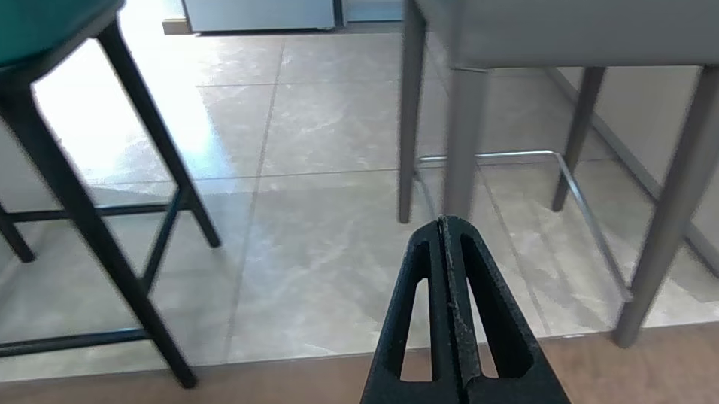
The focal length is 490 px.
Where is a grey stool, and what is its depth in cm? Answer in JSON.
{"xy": [596, 25], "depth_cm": 52.8}
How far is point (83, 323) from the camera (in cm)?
95.2
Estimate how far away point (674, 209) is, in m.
0.724
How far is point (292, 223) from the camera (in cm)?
119.6
